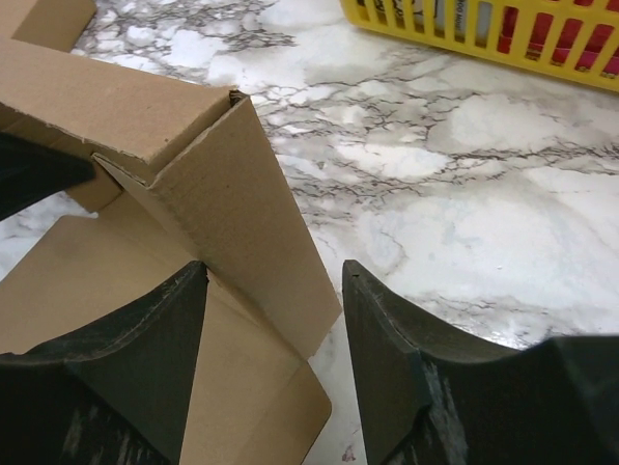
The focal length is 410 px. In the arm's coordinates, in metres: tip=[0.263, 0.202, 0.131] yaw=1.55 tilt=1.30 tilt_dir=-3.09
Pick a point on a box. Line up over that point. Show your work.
Box: at (39, 5)
Going straight down, the gripper lands at: (273, 272)
Gap right in the image ≈ -0.250 m
Gap up in the image ≈ 0.294 m
Image right, in the arm's axes = (cos(yaw), sin(yaw)) = (cos(1.55), sin(1.55)) = (0.021, 1.000)
Image up, in the arm's axes = (-sin(yaw), cos(yaw)) = (-1.000, 0.021)
Move = gap right · image right + gap up · image up = -0.250 · (0.021, 1.000) + 0.294 · (-1.000, 0.021) = (-0.299, -0.244) m
New position = tip + move = (0.263, 0.202) + (-0.299, -0.244) = (-0.036, -0.042) m
Distance to move = √((-0.299)² + (-0.244)²) = 0.386 m
Lined up already (within 0.02 m)? 0.386 ≥ 0.02, so no
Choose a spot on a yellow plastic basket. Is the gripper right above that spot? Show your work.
Yellow plastic basket: at (458, 8)
Going straight down, the gripper lands at: (273, 272)
Gap right in the image ≈ 0.099 m
Gap up in the image ≈ 0.174 m
Image right, in the arm's axes = (cos(yaw), sin(yaw)) = (cos(1.55), sin(1.55)) = (0.021, 1.000)
Image up, in the arm's axes = (-sin(yaw), cos(yaw)) = (-1.000, 0.021)
Move = gap right · image right + gap up · image up = 0.099 · (0.021, 1.000) + 0.174 · (-1.000, 0.021) = (-0.172, 0.103) m
New position = tip + move = (0.263, 0.202) + (-0.172, 0.103) = (0.091, 0.305) m
Distance to move = √((-0.172)² + 0.103²) = 0.200 m
Lined up (within 0.02 m)? 0.200 ≥ 0.02, so no
